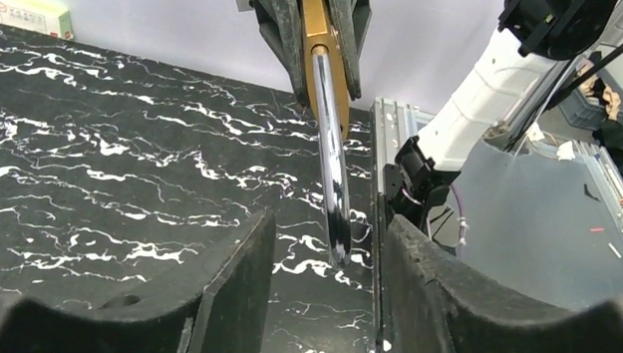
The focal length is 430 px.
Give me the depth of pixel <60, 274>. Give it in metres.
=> 0.525 metres, roughly.
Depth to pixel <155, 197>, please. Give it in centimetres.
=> Approximately 62.4 centimetres.
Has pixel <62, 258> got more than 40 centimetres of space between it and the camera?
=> yes
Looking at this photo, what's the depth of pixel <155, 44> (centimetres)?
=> I'd estimate 83.5 centimetres.
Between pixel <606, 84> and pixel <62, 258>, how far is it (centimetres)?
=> Roughly 302.8 centimetres in a straight line.
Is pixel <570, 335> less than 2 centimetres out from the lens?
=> no
